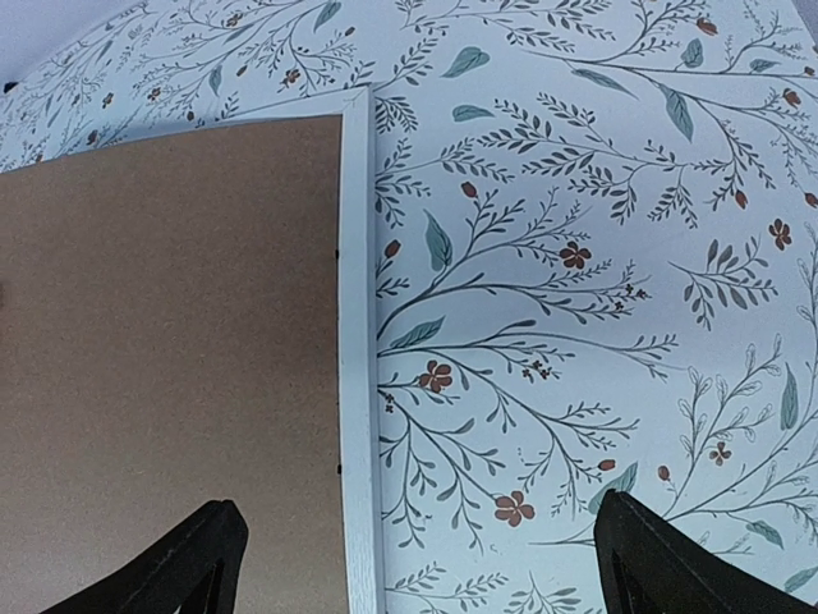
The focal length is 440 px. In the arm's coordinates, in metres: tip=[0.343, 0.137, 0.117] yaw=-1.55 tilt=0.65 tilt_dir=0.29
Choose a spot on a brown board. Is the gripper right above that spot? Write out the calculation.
Brown board: at (169, 314)
Spot straight below the gripper: (462, 454)
Gap right in the picture ≈ -0.169 m
Gap up in the picture ≈ 0.076 m
Picture right, in the arm's axes = (cos(yaw), sin(yaw)) = (cos(-1.55), sin(-1.55)) = (0.021, -1.000)
Picture up, in the arm's axes = (-sin(yaw), cos(yaw)) = (1.000, 0.021)
Move = gap right · picture right + gap up · picture up = -0.169 · (0.021, -1.000) + 0.076 · (1.000, 0.021) = (0.072, 0.171) m
Goal = tip + move = (0.343, 0.137) + (0.072, 0.171) = (0.415, 0.308) m
Distance to move = √(0.072² + 0.171²) = 0.186 m
Lined up (within 0.02 m)? 0.186 ≥ 0.02, so no
